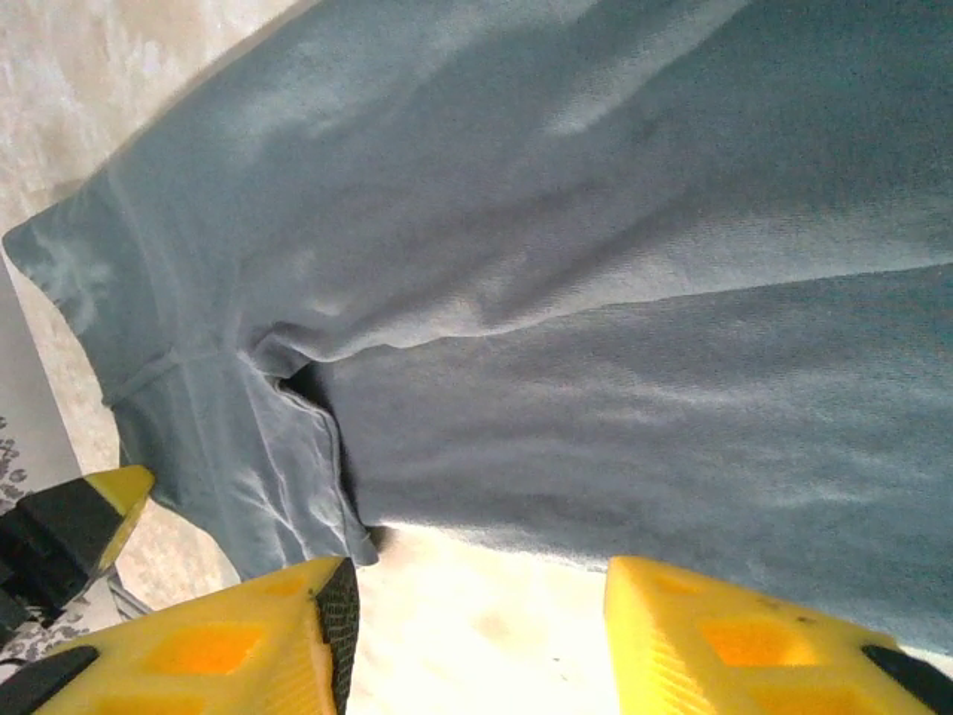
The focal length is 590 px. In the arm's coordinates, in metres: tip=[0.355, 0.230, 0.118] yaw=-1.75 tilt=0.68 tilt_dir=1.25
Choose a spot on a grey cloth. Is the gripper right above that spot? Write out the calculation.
Grey cloth: pixel (597, 264)
Where the gripper would land: (705, 383)
Gap right in the image ≈ -0.036 m
Gap up in the image ≈ 0.031 m
Image right, in the arm's axes = (cos(yaw), sin(yaw)) = (cos(-1.75), sin(-1.75)) = (-0.178, -0.984)
Image up, in the arm's axes = (-sin(yaw), cos(yaw)) = (0.984, -0.178)
Move = gap right × image right + gap up × image up = -0.036 × (-0.178, -0.984) + 0.031 × (0.984, -0.178) = (0.037, 0.030) m
Target = tip + move = (0.355, 0.230) + (0.037, 0.030) = (0.392, 0.260) m
Distance to move = √(0.037² + 0.030²) = 0.048 m
Lined up (within 0.02 m)? 0.048 ≥ 0.02, so no
